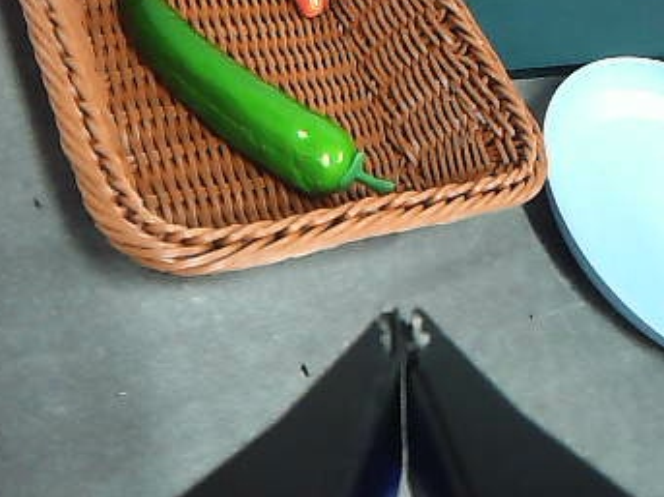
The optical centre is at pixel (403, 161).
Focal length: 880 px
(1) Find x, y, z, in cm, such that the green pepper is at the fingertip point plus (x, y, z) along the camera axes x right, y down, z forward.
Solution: (-7.1, -5.7, 23.4)
